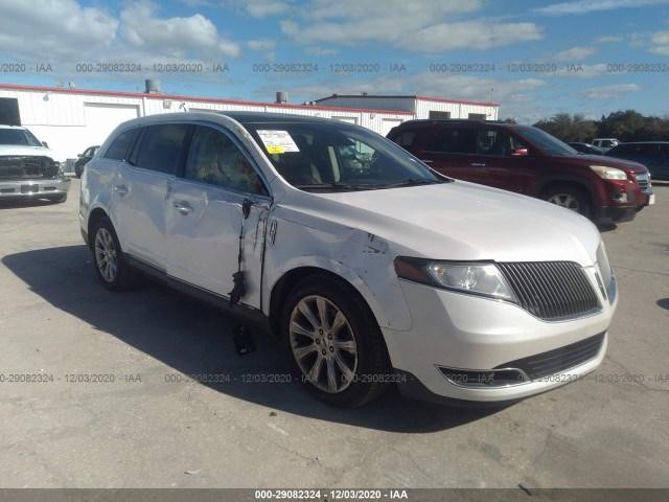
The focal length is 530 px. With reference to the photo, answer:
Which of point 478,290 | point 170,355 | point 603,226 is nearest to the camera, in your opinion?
point 478,290

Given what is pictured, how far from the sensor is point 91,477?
2.61m

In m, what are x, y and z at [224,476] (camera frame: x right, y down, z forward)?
(-0.54, 1.11, 2.62)

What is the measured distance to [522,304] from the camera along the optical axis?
2.69m

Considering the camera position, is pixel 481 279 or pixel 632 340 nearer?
pixel 481 279

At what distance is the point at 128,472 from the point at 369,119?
106ft

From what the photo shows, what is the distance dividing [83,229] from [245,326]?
118 inches

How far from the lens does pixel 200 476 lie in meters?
2.62

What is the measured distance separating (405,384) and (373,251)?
2.39 ft

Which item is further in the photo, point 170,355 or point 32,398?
point 170,355

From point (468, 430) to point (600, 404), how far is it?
96cm

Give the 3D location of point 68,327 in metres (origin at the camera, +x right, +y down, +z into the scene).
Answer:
(-2.26, 0.65, 4.52)

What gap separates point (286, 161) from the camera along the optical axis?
3.72 m

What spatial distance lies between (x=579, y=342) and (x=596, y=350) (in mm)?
282

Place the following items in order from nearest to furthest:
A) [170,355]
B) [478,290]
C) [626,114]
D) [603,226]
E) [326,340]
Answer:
[478,290]
[326,340]
[170,355]
[603,226]
[626,114]

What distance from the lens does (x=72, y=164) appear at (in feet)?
79.4

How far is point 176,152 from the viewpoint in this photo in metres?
4.45

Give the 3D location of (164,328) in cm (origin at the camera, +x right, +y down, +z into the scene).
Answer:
(-144, 66, 451)

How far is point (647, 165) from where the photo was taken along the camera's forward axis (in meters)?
20.5

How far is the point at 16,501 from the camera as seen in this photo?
243cm

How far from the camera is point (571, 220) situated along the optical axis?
3.45 meters

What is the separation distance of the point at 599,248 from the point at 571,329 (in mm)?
866

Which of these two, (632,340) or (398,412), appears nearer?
(398,412)
